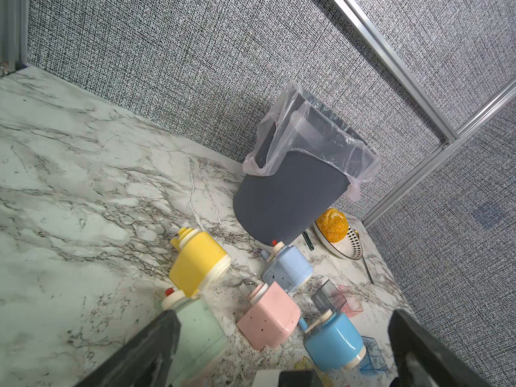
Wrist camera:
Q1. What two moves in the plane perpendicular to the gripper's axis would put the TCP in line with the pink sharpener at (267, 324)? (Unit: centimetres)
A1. The gripper should go 1.7 centimetres to the left and 19.1 centimetres down.

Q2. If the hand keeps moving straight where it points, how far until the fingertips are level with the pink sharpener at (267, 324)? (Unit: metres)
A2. Around 0.128 metres forward.

